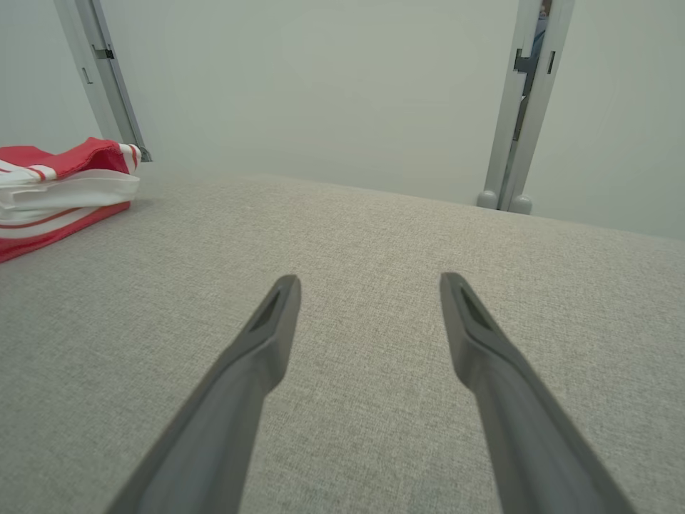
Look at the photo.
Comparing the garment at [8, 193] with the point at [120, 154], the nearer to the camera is the garment at [8, 193].
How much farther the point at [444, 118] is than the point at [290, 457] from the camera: 524 mm.
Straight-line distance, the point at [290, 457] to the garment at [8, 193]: 328 mm.
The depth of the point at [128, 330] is 241 mm.
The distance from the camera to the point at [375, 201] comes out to 406 mm.
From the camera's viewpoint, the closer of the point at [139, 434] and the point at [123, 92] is the point at [139, 434].
